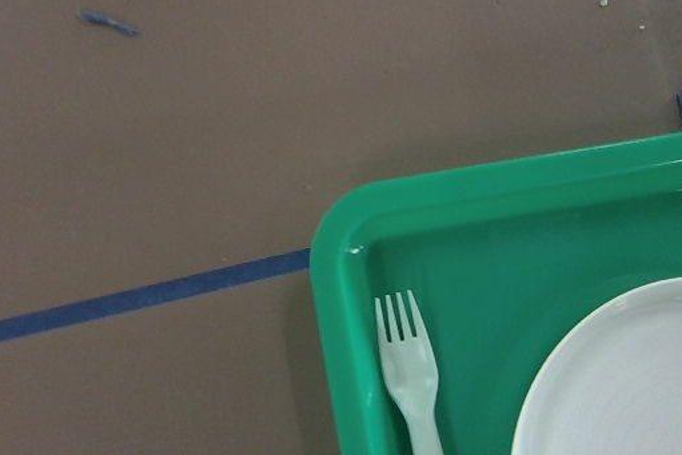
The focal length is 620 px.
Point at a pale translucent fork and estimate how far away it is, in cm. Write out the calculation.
Position in the image: (410, 374)
Edge pixels: (392, 397), (436, 387)
Apparent size = sqrt((436 - 392)^2 + (397 - 387)^2) = 45 px
True size ≈ 2.1 cm
Depth = focal length * true size / apparent size = 620 * 2.1 / 45 = 28.9 cm
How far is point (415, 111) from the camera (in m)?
0.317
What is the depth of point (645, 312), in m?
0.290
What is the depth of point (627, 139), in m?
0.315
